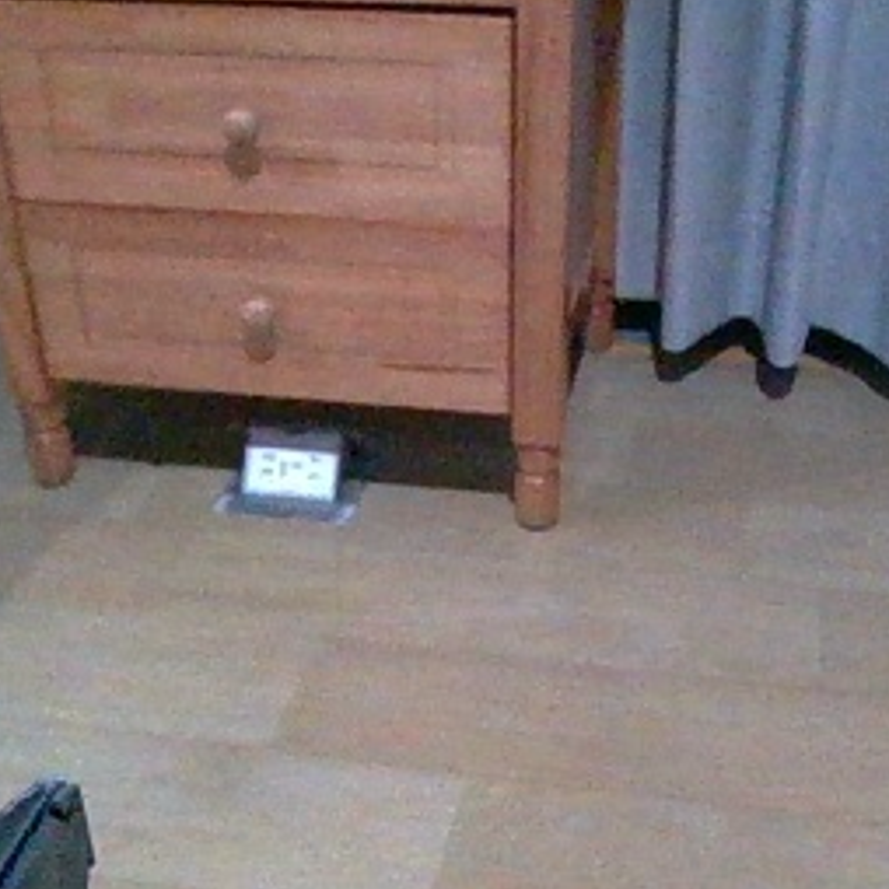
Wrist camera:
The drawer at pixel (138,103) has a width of 13.4 centimetres.
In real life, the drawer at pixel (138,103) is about 35.5 centimetres long.
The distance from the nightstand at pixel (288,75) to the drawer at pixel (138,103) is 11.0 centimetres.
